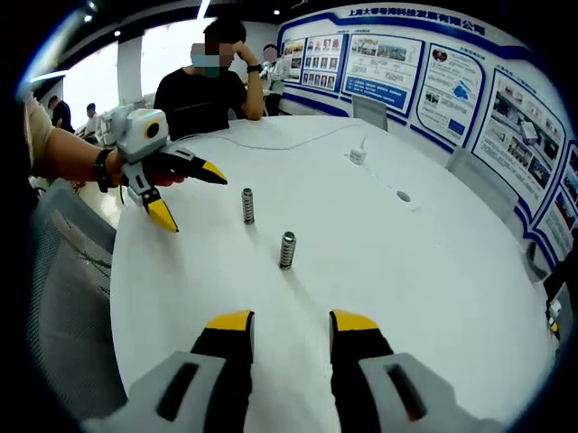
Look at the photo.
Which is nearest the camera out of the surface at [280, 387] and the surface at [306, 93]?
The surface at [280, 387]
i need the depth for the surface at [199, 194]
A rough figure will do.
324 millimetres
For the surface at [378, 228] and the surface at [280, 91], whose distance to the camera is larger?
The surface at [280, 91]
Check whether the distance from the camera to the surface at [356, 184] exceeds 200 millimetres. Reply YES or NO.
YES
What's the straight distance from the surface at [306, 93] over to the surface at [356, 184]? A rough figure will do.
3506 millimetres
